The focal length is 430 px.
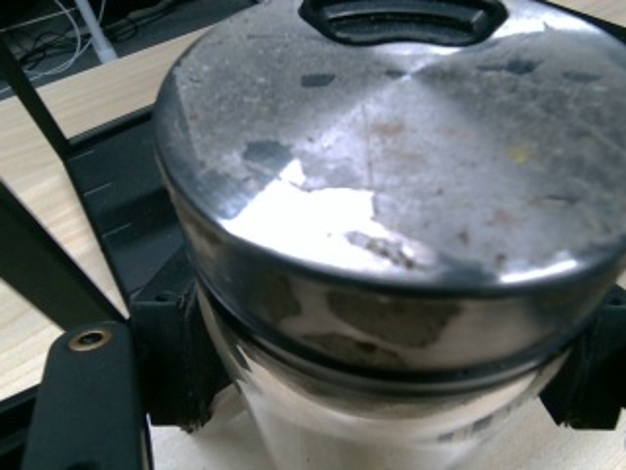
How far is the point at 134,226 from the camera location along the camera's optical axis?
0.755ft

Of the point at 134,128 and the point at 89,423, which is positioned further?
the point at 134,128

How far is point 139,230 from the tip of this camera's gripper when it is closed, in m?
0.156

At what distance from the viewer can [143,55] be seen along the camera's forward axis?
390 mm

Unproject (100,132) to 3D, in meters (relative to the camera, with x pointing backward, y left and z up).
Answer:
(-0.281, 0.138, 0.067)

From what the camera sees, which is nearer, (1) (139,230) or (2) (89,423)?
(2) (89,423)

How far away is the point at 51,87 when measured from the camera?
0.368 m

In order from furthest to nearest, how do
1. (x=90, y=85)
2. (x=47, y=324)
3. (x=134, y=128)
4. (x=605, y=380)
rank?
(x=90, y=85) > (x=134, y=128) > (x=47, y=324) > (x=605, y=380)

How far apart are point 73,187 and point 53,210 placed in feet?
0.068

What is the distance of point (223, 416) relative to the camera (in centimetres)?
17.4

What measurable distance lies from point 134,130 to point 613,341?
11.41 inches

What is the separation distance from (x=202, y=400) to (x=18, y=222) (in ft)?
0.146

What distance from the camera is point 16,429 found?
6.4cm

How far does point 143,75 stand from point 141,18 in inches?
75.69

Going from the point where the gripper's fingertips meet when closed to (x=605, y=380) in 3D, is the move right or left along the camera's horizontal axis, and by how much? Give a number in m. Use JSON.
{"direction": "right", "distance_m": 0.036}

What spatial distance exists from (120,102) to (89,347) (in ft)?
1.063

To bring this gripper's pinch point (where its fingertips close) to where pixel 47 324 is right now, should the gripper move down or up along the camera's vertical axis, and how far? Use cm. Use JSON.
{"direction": "down", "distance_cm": 3.6}

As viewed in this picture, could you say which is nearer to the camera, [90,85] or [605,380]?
[605,380]

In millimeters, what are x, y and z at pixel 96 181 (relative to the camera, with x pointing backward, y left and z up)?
(-256, 128, 32)

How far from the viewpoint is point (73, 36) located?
1828 mm

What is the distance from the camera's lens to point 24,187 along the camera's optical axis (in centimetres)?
28.1

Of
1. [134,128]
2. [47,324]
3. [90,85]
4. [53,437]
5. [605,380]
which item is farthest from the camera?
[90,85]

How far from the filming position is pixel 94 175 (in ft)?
0.854

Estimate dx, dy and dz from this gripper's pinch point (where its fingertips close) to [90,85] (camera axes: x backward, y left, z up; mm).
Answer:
(-250, 201, 134)

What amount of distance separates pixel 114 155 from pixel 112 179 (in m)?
0.023

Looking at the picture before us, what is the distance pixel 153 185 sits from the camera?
249 millimetres

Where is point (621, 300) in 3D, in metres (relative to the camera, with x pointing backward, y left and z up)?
(-0.069, -0.052, -0.011)
